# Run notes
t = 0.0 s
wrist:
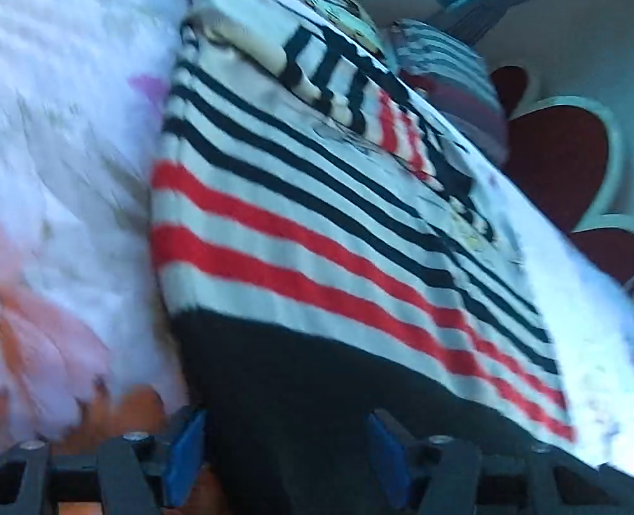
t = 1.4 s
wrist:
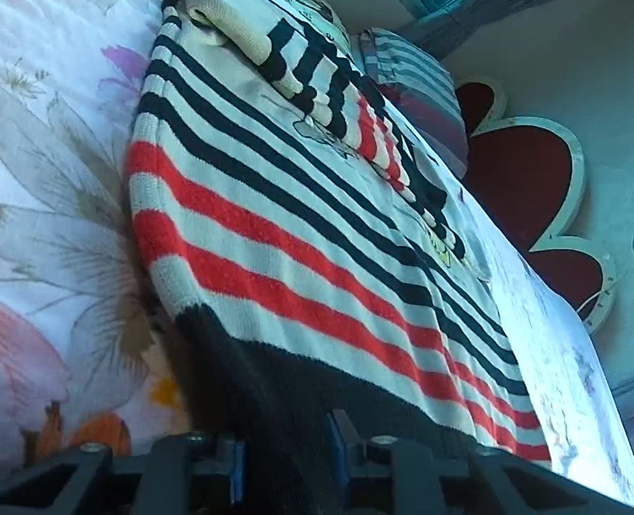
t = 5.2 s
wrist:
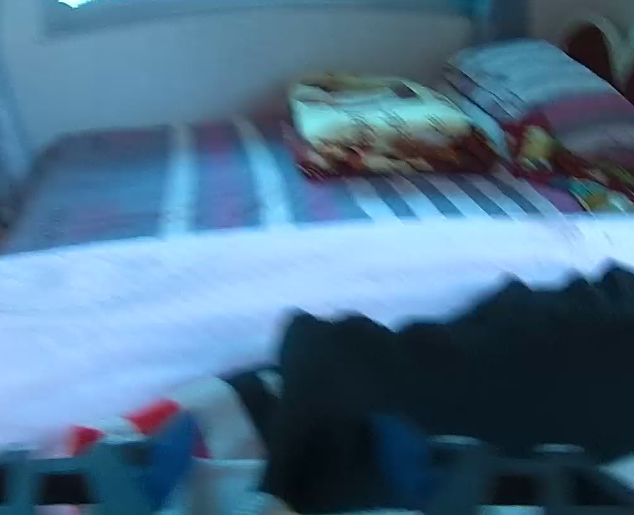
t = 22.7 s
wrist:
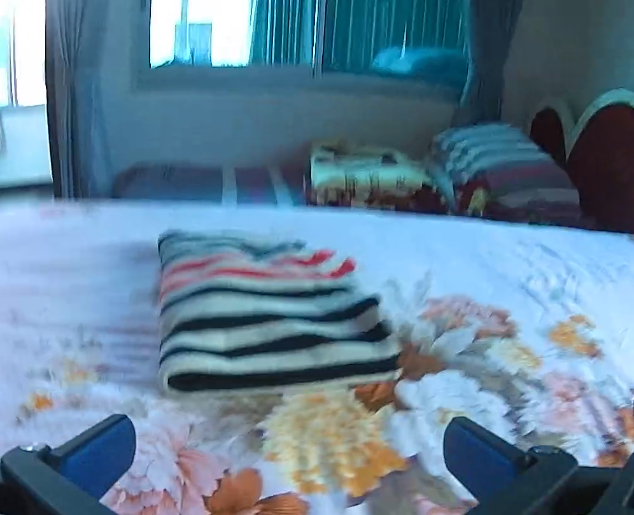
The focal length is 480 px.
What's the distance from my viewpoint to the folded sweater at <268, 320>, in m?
0.44

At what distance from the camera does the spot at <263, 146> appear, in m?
2.12

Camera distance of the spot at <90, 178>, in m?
1.91

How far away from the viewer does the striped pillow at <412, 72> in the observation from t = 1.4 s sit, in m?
1.67

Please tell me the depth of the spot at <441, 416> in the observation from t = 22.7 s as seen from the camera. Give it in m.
0.39

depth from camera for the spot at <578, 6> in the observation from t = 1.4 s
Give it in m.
1.87

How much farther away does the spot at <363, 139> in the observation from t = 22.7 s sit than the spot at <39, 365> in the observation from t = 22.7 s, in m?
1.81

